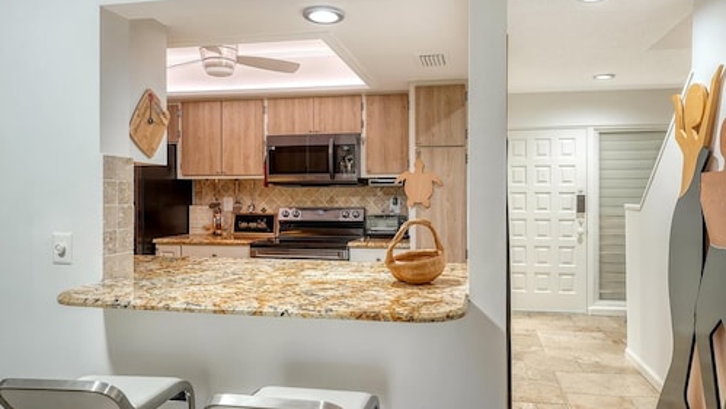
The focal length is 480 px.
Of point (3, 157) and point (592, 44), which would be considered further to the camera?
point (592, 44)

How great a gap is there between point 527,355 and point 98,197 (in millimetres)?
3233

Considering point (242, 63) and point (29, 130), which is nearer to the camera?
point (29, 130)

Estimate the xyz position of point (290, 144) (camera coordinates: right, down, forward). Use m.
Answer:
(-0.63, -0.52, 4.22)

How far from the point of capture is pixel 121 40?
6.58 feet

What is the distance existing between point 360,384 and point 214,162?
323 centimetres

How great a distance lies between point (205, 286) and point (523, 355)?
2854mm

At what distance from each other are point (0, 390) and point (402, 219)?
3.34 meters

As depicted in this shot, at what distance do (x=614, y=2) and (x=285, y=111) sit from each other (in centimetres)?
273

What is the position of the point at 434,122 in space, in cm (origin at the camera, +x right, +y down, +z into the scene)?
(57, -65, 379)

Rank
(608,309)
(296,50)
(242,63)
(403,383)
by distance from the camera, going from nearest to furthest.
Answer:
(403,383) < (242,63) < (296,50) < (608,309)

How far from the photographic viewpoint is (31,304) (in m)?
1.99

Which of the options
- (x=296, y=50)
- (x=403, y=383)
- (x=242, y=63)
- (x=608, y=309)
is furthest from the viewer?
(x=608, y=309)

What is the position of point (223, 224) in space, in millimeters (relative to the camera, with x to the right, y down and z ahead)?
(-1370, 198, 4833)

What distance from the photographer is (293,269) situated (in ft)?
7.12

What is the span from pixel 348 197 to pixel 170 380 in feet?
9.89

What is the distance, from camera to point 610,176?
16.2ft

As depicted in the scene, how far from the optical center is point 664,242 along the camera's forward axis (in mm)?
2924

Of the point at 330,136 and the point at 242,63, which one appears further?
the point at 330,136

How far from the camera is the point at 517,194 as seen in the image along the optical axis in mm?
5125

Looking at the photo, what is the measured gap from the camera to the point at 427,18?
2196mm

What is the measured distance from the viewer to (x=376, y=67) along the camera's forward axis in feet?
10.7

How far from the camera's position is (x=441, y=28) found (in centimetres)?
237
